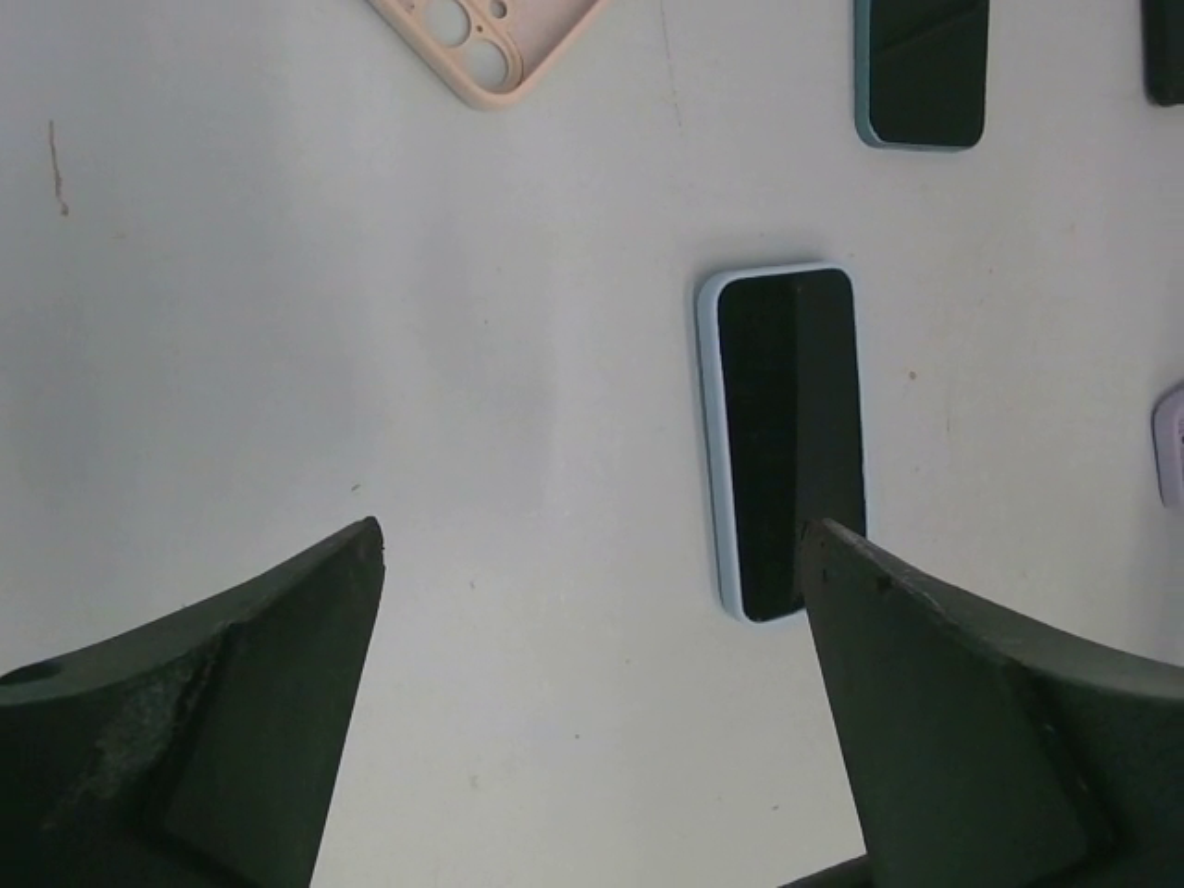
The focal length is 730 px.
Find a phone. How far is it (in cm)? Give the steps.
Pixel: (779, 365)
Opposite edges: (771, 266), (797, 609)
Apparent span = √((797 − 771)² + (609 − 266)²) = 344 px
True span ≈ 14.7 cm
Distance from the camera = focal length × true span ÷ apparent span = 730 × 14.7 ÷ 344 = 31.2 cm
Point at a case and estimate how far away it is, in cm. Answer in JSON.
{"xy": [528, 32], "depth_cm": 24.8}
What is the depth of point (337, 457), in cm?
24.2
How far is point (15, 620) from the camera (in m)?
0.21
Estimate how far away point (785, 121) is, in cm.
29.8
